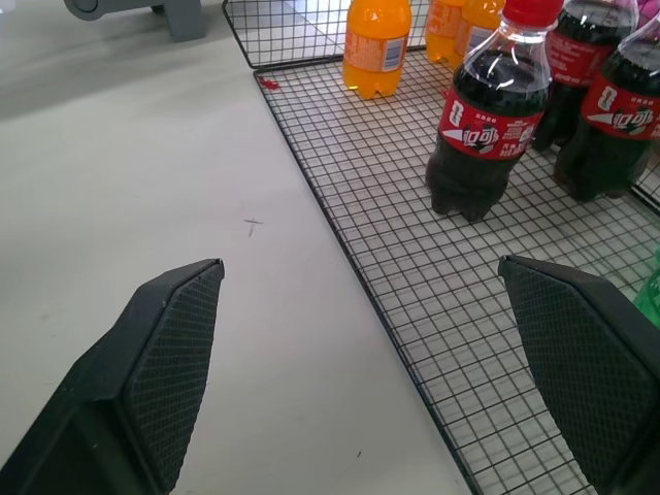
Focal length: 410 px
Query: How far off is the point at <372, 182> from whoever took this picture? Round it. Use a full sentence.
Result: The point at <372, 182> sits 0.34 metres from the camera.
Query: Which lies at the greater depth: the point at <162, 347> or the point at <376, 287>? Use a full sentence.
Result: In terms of distance to the camera, between the point at <162, 347> and the point at <376, 287> the larger belongs to the point at <376, 287>.
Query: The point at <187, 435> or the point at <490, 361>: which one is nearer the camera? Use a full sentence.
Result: Looking at the point at <187, 435> and the point at <490, 361>, the camera sits closer to the point at <187, 435>.
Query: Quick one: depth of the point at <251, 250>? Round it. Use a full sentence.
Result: The camera sees the point at <251, 250> at a depth of 0.29 metres.
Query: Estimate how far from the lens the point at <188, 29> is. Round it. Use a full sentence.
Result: From the viewpoint of this photo, the point at <188, 29> is 0.48 metres away.
